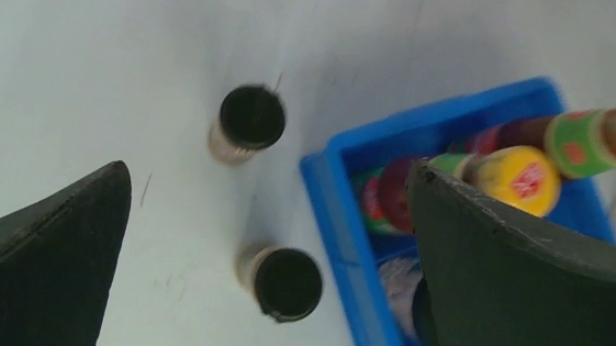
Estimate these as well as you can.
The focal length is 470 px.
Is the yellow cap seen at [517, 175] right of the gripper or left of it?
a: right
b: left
a
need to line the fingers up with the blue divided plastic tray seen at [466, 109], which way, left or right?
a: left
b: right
b
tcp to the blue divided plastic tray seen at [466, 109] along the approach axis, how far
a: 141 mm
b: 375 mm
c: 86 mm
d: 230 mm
a
